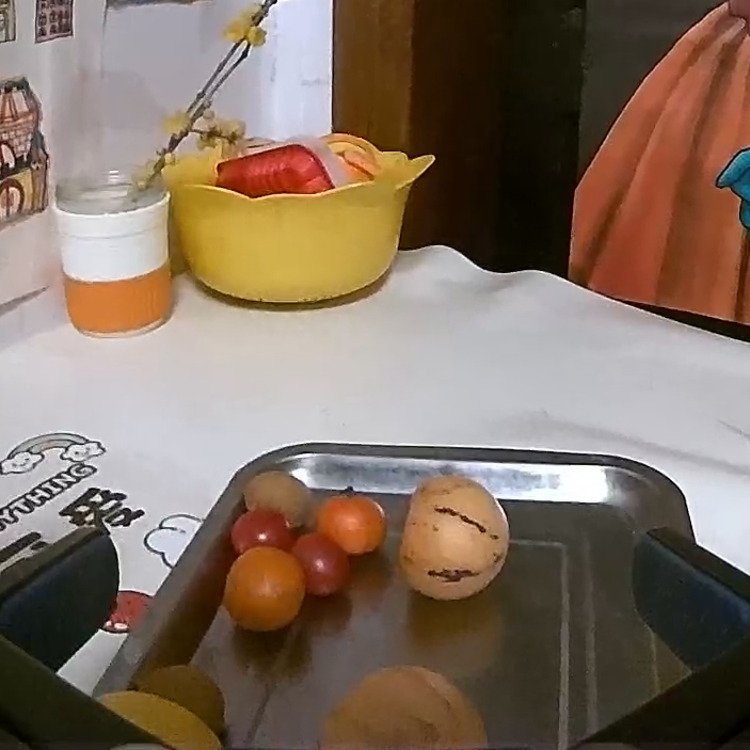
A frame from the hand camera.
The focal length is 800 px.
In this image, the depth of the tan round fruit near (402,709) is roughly 19.0 cm.
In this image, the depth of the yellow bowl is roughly 53.7 cm.
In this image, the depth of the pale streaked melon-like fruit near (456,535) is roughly 27.9 cm.
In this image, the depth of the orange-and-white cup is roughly 51.4 cm.
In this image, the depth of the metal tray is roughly 34.9 cm.
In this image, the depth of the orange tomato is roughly 27.1 cm.
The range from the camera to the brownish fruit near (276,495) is 33.5 cm.
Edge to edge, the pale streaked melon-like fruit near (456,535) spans 3.9 cm.
